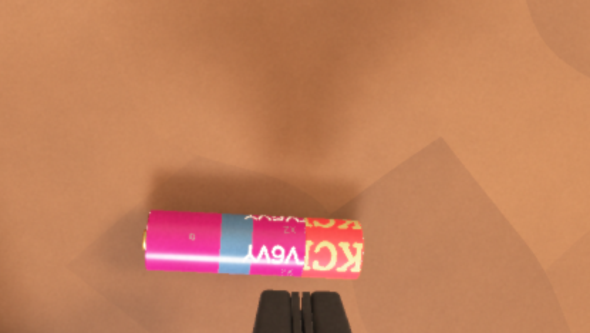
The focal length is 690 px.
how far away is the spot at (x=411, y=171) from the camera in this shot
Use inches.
roughly 8.7 in

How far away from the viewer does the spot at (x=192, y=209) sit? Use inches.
roughly 8.6 in

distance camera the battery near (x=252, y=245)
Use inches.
roughly 8.1 in

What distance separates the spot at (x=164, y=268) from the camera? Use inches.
roughly 8.1 in

